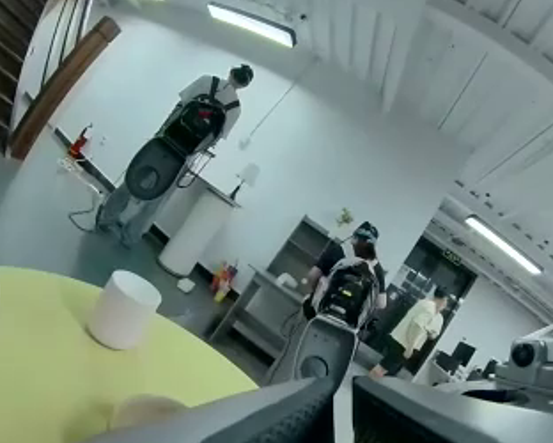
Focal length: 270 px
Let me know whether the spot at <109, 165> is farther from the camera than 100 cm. Yes
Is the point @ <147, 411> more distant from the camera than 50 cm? No
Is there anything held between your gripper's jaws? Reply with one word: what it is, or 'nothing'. Nothing
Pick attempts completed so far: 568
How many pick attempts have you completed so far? I have completed 568 pick attempts so far.
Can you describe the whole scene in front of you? I see a tilted view of a white-walled indoor space, with a yellow table close to me. Two people wearing backpack-like gear stand with their backs to me, and another person in a light top is further back on the right. There are also shelves, a white cylindrical stand and bright ceiling lights.
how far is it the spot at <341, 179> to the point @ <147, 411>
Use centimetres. 231 cm
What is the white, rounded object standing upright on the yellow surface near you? It is a white cup.
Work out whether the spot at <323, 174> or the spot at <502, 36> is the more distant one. The spot at <323, 174>
